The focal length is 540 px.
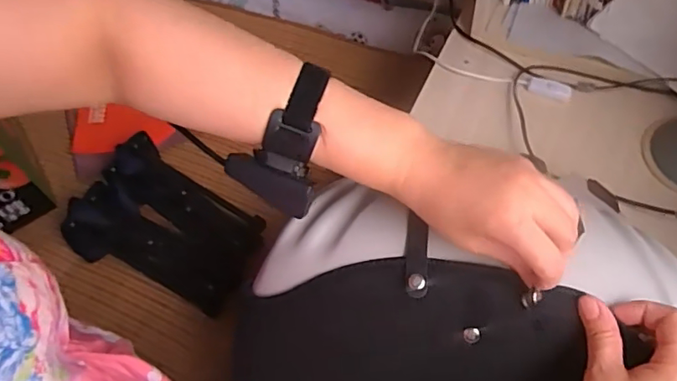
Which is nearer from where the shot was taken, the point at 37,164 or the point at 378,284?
the point at 378,284

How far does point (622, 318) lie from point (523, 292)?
0.068 m

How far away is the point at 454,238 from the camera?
0.383 meters

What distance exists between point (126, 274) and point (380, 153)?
0.792 meters

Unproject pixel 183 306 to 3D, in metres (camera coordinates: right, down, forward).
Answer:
(-0.280, 0.209, 0.969)

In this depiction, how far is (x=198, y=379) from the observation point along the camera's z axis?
0.912 meters

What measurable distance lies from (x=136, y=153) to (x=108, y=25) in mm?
767

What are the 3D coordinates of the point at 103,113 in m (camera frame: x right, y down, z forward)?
(-0.525, -0.171, 1.201)

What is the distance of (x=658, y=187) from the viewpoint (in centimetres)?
69.5

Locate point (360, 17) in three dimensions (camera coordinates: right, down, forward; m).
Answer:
(0.053, -0.411, 1.279)

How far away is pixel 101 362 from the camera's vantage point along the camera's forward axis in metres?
0.476

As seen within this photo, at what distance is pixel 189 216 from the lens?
1.055 m

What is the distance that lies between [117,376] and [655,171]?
0.678 m

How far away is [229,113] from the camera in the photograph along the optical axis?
1.201 feet

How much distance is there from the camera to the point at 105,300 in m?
0.999

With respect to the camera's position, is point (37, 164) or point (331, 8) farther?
point (331, 8)

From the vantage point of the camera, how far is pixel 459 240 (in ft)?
1.256

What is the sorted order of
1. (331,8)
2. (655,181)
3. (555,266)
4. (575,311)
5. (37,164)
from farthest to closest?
(331,8)
(37,164)
(655,181)
(575,311)
(555,266)

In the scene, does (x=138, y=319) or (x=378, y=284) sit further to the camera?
(x=138, y=319)

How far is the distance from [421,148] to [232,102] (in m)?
0.133

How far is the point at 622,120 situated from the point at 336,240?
0.525 m

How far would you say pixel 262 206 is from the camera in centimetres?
107.6

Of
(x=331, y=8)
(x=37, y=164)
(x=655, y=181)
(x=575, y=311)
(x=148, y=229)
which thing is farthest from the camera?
(x=331, y=8)
